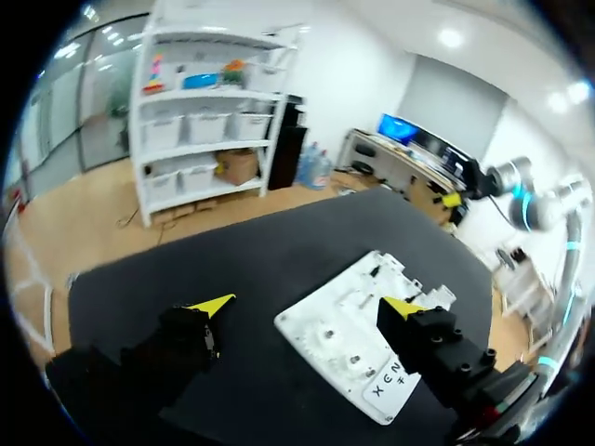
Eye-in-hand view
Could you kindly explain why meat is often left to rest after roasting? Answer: Resting lets the juices settle back through the meat, so it stays moister when it is carved.
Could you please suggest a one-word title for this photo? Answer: Workshop
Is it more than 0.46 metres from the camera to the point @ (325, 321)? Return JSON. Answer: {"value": false}
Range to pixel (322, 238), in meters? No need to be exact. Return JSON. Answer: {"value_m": 0.5}
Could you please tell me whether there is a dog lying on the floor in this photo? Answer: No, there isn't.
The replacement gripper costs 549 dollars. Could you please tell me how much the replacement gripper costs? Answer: The replacement gripper costs 549 dollars.
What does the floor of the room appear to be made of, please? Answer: The floor appears to be made of wood or a wood-look material.
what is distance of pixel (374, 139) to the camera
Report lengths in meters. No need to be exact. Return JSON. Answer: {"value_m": 2.4}
